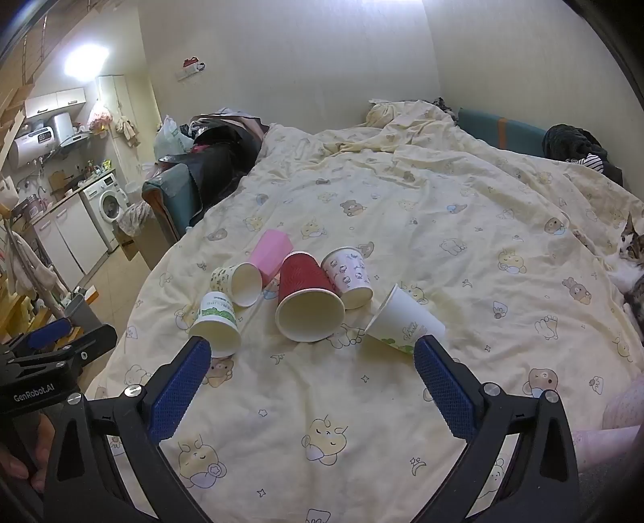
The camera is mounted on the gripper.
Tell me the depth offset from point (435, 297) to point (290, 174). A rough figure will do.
About 51 cm
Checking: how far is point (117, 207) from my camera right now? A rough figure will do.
About 218 cm
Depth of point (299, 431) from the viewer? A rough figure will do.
About 22 cm
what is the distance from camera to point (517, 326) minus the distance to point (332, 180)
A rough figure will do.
About -54 cm
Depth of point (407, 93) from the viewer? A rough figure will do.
About 131 cm
